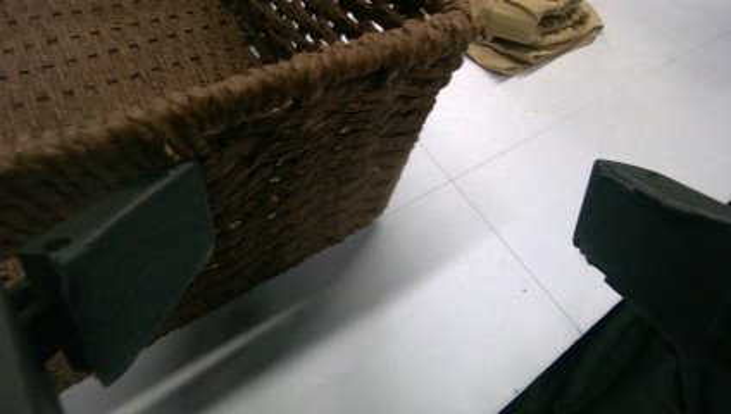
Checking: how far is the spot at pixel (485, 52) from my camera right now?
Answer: 29.3 centimeters
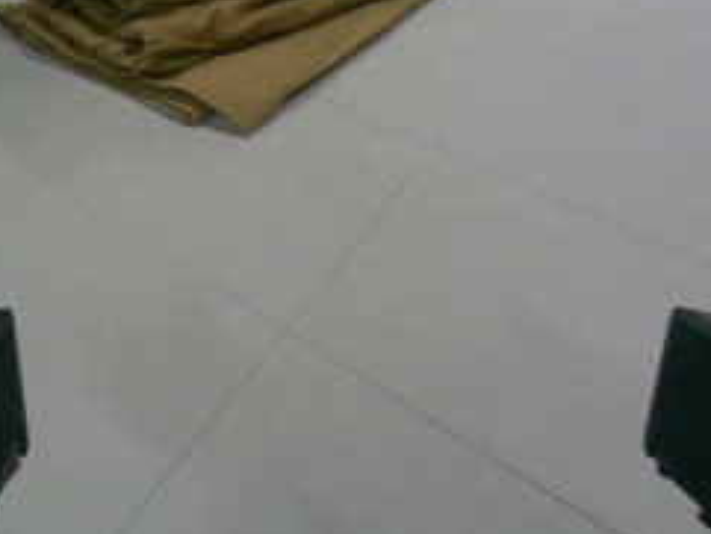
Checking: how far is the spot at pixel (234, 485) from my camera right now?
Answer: 17.4 centimeters
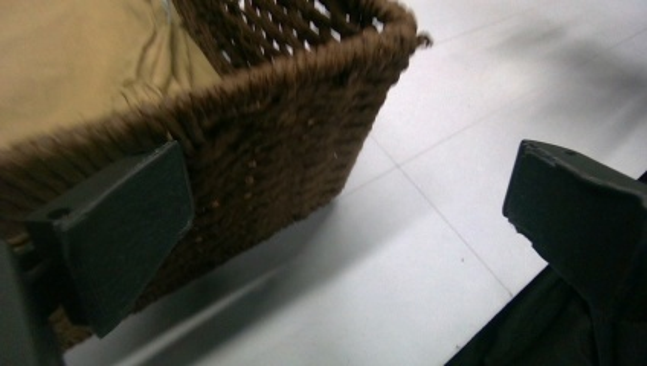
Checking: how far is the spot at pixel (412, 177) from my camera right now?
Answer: 23.2 centimeters
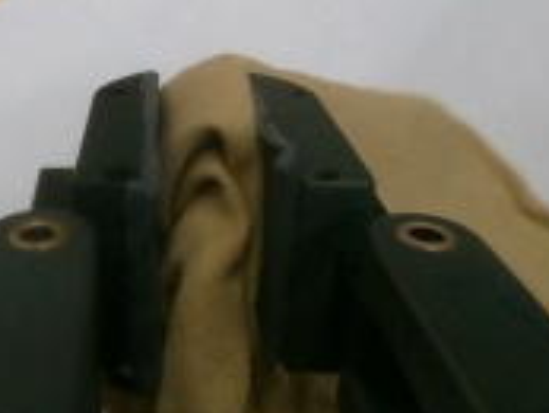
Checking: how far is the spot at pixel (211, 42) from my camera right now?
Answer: 26.2 centimeters
